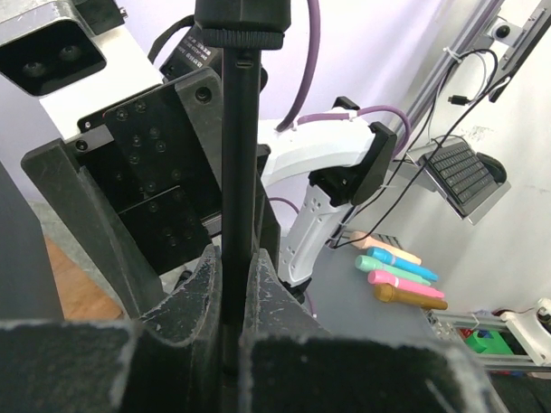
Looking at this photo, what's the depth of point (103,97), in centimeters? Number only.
19.5

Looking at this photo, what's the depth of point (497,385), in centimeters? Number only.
94.2

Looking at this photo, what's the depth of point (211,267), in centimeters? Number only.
11.5

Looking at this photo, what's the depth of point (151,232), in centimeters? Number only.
21.5

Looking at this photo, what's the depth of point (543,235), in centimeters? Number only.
160.4

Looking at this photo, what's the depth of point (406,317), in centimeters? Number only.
96.3

